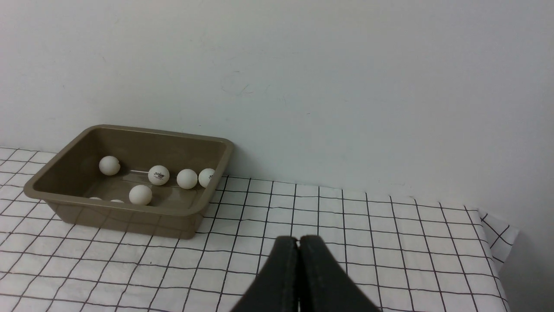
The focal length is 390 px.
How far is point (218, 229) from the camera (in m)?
0.70
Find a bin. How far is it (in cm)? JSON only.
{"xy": [164, 147], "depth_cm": 79.4}
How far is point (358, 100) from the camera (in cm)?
68.3
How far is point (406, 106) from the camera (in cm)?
67.5
